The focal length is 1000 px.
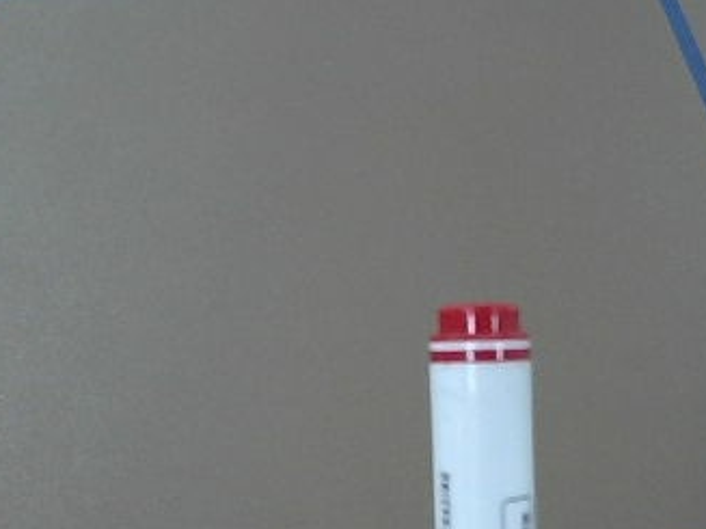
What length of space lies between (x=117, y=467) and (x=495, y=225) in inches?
8.00

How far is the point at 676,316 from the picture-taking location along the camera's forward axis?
1.417 ft

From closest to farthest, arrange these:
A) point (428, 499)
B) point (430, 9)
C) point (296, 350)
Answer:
point (428, 499) → point (296, 350) → point (430, 9)

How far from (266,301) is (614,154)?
192 millimetres

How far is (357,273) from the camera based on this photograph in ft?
1.519

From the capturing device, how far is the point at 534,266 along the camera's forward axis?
1.499 feet

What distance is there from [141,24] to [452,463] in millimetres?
504

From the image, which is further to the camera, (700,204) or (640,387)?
(700,204)

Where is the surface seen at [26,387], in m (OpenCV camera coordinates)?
(-0.138, 0.052, 0.433)

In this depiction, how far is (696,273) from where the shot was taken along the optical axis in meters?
0.448

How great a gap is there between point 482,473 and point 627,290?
31.5 centimetres

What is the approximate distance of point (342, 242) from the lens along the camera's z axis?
1.562ft

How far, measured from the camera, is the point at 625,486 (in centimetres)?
37.9

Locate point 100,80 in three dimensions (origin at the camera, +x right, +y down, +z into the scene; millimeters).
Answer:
(-139, -101, 570)

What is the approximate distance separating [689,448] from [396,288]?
146mm

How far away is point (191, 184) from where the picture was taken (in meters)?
0.510

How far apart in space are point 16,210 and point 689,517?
345 mm

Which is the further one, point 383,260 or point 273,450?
point 383,260

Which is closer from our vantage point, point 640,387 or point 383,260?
point 640,387

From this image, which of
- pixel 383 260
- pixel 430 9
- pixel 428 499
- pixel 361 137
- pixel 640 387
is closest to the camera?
pixel 428 499

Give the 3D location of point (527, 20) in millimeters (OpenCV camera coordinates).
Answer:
(102, -141, 583)

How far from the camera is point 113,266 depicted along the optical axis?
47.6 cm

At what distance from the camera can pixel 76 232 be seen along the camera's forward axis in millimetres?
493
